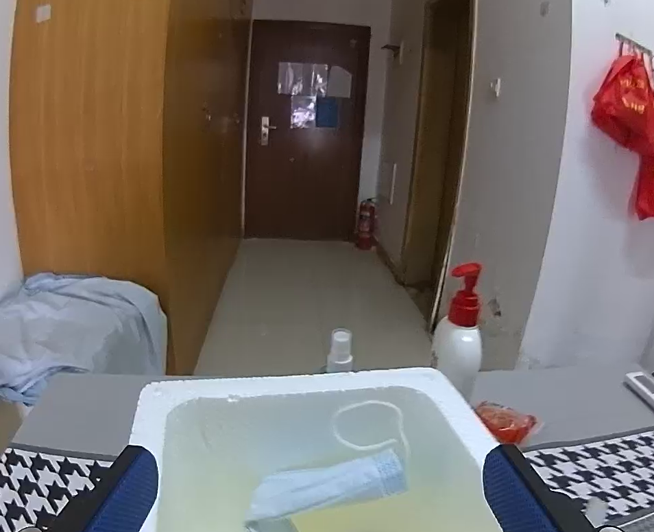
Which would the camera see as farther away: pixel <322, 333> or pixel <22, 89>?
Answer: Pixel <322, 333>.
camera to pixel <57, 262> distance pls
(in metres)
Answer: 1.28 metres.
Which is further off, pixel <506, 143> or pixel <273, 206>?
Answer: Pixel <273, 206>.
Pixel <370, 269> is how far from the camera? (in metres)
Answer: 3.30 metres.
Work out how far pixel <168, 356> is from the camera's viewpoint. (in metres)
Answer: 1.42 metres.
